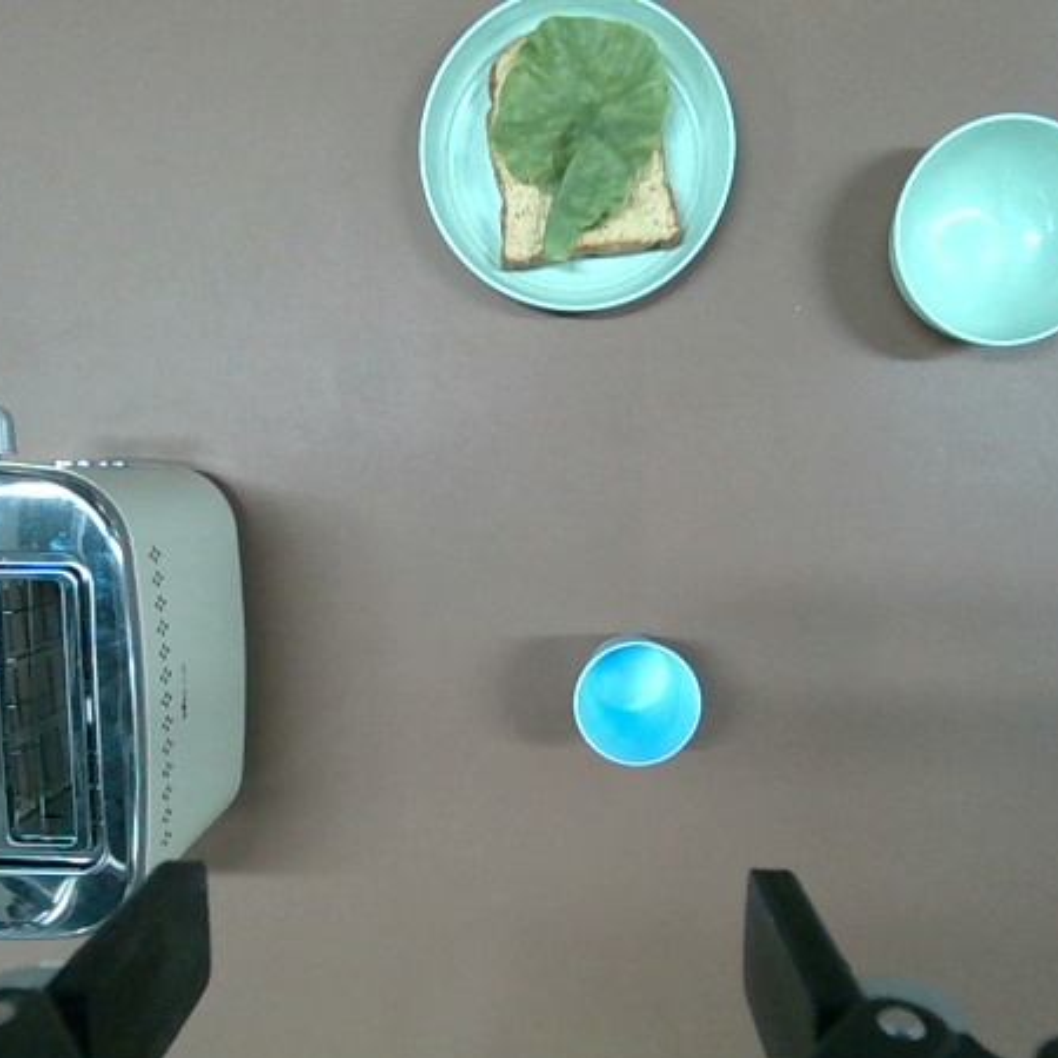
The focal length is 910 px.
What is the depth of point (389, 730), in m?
0.645
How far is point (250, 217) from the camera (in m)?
0.605
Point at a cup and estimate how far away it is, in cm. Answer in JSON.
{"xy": [635, 704], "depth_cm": 62.1}
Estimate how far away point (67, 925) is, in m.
0.479
